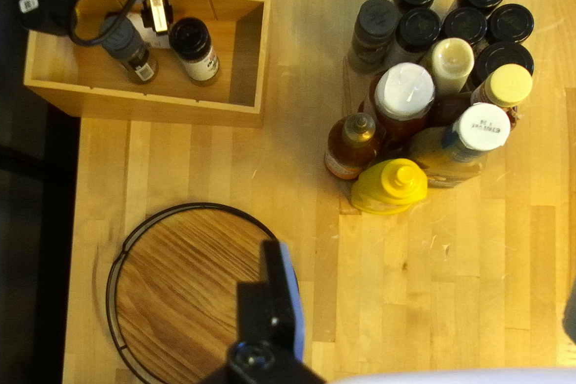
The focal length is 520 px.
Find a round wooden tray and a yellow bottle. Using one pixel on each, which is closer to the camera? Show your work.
Round wooden tray: pixel (190, 253), depth ≈ 65.4 cm
Yellow bottle: pixel (390, 187), depth ≈ 51.7 cm
Compare the depths: 51.7 < 65.4
Closer to the camera: yellow bottle
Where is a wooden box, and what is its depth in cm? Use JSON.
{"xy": [239, 21], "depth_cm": 68.4}
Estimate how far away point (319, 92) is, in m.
0.673
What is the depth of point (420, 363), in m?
0.626
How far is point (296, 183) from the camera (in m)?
0.668
